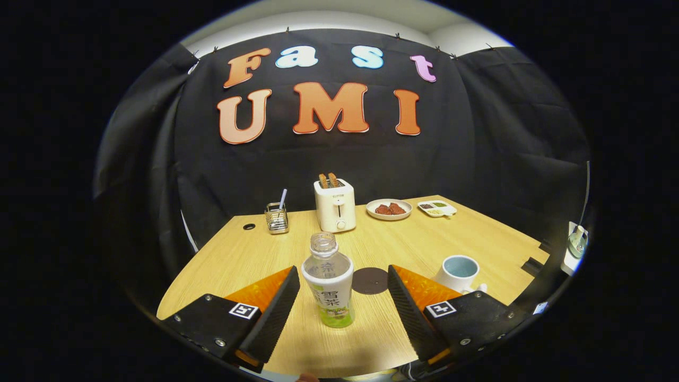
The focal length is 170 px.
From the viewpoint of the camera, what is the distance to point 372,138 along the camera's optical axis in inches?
31.93

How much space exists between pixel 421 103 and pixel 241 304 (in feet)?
3.82

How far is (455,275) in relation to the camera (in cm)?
28.4

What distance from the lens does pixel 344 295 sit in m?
0.18

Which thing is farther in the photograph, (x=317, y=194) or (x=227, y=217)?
(x=227, y=217)

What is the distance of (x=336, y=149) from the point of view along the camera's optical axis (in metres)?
0.79

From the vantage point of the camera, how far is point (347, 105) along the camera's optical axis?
28.93 inches

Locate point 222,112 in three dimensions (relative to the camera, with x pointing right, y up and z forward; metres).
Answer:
(-0.615, 0.494, 0.610)

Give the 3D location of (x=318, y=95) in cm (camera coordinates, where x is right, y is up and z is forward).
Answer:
(-12.2, 56.5, 69.0)

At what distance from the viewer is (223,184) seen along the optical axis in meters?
0.73

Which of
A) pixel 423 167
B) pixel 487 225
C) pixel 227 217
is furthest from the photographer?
pixel 423 167

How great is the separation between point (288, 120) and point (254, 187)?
1.305 ft

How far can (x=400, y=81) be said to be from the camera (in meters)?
0.75

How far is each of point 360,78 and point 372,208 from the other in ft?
2.54

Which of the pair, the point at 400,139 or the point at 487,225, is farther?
the point at 400,139

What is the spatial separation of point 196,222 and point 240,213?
320mm

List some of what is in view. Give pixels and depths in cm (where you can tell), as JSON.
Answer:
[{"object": "white toaster", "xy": [334, 205], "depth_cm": 54.5}, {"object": "small white tray", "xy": [436, 208], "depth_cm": 71.2}, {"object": "small wire holder", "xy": [276, 217]}, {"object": "wooden table", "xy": [477, 244], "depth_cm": 41.6}, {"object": "round plate", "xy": [389, 209], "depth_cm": 73.2}, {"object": "coaster", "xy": [370, 280], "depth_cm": 33.8}]

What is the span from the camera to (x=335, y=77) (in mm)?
681
